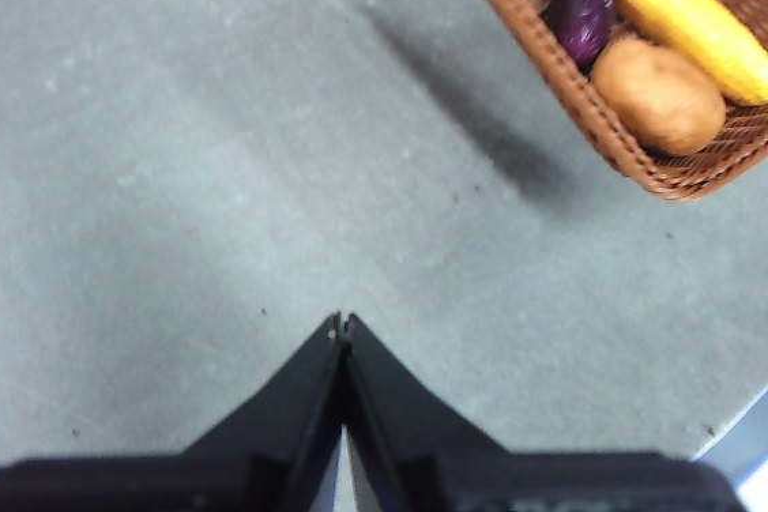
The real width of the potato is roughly 5.5 centimeters.
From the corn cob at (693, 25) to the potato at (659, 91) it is 5.1 centimeters.
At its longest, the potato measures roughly 8.1 centimeters.
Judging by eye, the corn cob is 37.5 centimeters from the camera.
